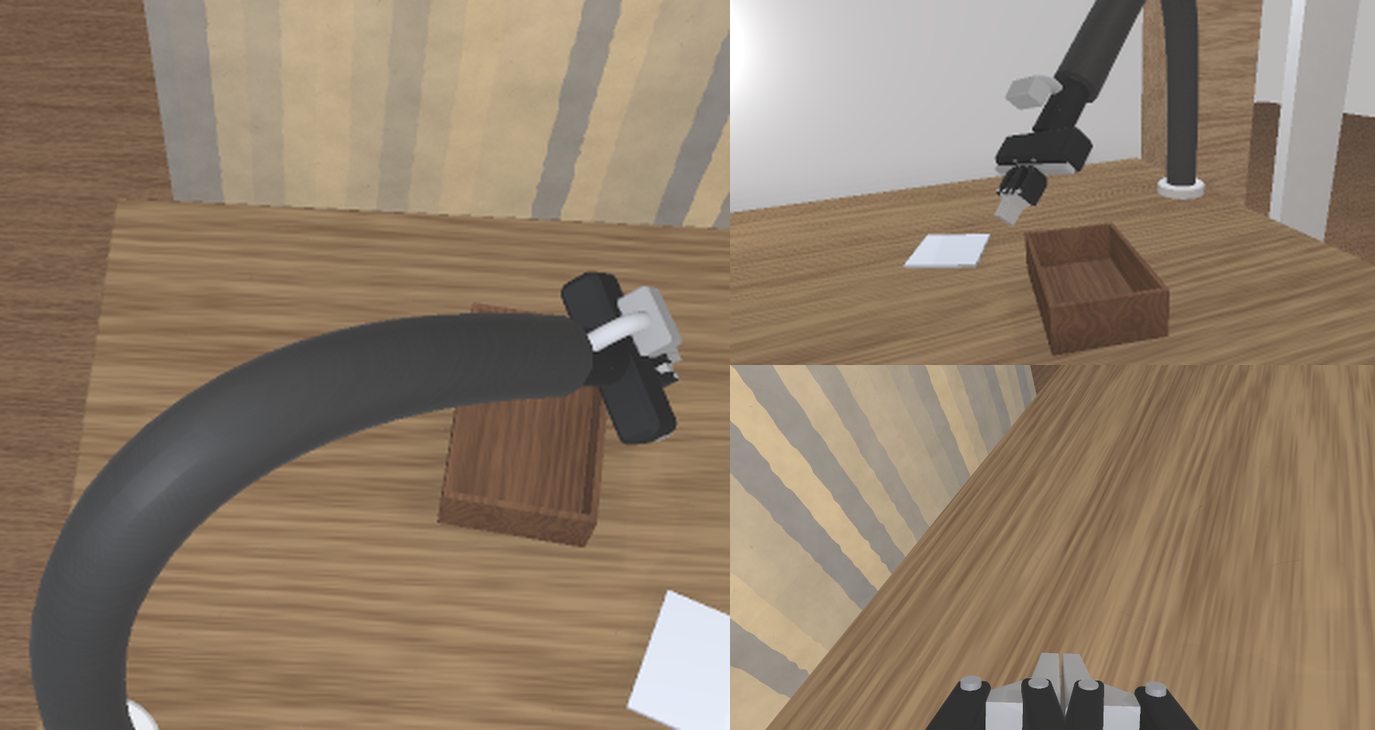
Where along the depth axis is pixel [1353, 663], counting from the camera, in inches? Number only.
Answer: 8.9
Where along the depth axis is pixel [937, 698], counting from the camera, in inches? Number only.
Answer: 10.1
Where along the depth axis is pixel [1100, 442], counting from the camera, in inches? Number only.
Answer: 16.3
Where along the depth axis is pixel [739, 658], counting from the camera, in inches? Number only.
Answer: 20.0
Where along the depth axis is pixel [978, 565], counting from the camera, in inches? Number only.
Answer: 12.9
Where along the depth axis is pixel [1070, 446], counting from the camera, in inches? Number only.
Answer: 16.5
Say the depth of pixel [1350, 608]. [inches] Number only.
Answer: 9.8
